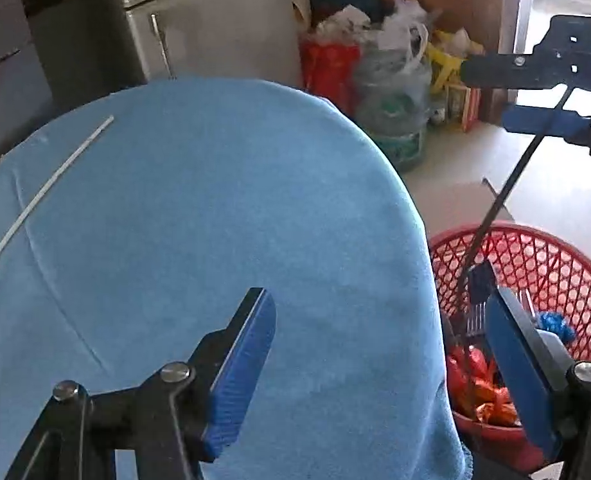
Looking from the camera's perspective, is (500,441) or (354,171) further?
(354,171)

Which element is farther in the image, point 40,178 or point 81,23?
point 81,23

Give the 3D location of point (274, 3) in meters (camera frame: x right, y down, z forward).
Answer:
(-0.091, -0.690, 1.022)

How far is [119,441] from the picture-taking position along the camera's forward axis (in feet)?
0.241

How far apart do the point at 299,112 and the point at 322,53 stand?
80.5 centimetres

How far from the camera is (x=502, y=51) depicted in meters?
1.210

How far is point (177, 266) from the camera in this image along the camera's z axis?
373 millimetres

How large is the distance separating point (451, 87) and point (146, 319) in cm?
131.0

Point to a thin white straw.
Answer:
(15, 227)

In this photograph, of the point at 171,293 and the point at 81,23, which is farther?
the point at 81,23

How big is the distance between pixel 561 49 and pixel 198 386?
0.189m

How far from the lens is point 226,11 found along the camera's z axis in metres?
0.927

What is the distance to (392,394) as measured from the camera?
0.257 m

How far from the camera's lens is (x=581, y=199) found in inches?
42.10

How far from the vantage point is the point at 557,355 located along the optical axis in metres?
0.075

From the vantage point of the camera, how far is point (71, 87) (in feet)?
4.154

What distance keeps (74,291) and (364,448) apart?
320mm

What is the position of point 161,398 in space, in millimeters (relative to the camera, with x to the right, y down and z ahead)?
(-29, 33, 75)
